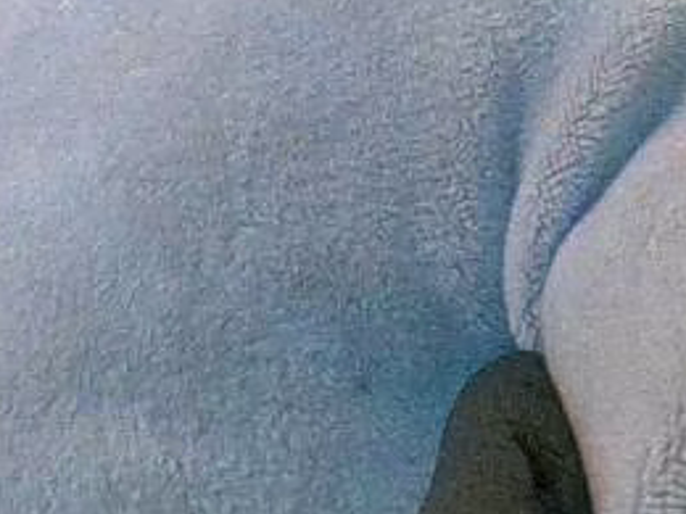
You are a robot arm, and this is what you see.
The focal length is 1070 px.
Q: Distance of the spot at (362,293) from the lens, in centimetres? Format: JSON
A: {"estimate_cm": 10.3}
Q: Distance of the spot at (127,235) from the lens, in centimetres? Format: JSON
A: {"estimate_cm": 11.1}
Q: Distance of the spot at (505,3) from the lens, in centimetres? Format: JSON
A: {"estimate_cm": 10.3}
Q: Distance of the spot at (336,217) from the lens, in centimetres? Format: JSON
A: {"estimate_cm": 10.6}
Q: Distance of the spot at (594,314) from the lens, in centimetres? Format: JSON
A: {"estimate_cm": 7.9}
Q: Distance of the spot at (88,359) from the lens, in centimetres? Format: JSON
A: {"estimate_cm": 10.6}
